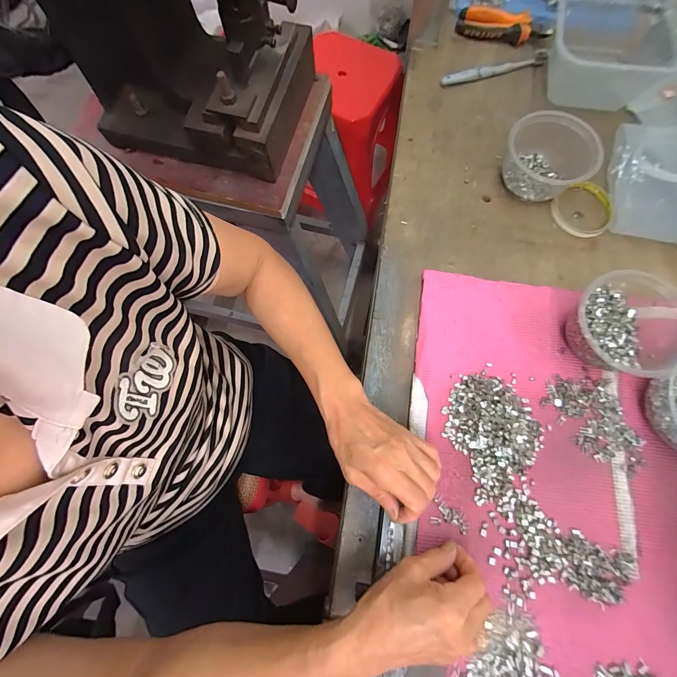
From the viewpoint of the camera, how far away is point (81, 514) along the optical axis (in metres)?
0.229

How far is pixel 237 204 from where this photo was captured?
508 millimetres

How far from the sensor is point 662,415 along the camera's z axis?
337mm

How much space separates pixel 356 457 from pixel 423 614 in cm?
12.7

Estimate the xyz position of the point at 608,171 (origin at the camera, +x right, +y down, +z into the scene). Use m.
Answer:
(0.383, -0.237, 0.450)

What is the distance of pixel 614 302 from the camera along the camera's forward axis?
1.176 ft

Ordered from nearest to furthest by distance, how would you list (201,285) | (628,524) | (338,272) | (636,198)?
1. (201,285)
2. (628,524)
3. (636,198)
4. (338,272)

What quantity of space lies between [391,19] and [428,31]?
96.5 cm

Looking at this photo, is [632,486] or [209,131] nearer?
[632,486]

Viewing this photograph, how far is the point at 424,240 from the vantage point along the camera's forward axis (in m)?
0.441

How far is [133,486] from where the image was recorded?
10.71 inches

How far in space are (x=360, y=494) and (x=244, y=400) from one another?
0.215 meters

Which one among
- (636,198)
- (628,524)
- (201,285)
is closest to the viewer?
(201,285)

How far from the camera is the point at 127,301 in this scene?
0.229 meters

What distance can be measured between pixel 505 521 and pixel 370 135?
39.14 inches

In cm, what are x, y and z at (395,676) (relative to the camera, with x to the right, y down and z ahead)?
(5.4, 31.7, 29.8)

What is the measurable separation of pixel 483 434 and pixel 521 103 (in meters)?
0.513

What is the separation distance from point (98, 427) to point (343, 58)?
3.449 feet

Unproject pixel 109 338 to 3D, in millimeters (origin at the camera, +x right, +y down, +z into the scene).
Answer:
(-161, 0, 222)

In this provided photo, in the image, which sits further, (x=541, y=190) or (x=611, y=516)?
(x=541, y=190)

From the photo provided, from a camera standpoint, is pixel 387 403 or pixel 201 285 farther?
pixel 387 403

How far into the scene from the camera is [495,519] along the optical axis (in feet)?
1.093

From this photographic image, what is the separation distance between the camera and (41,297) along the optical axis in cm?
18.0
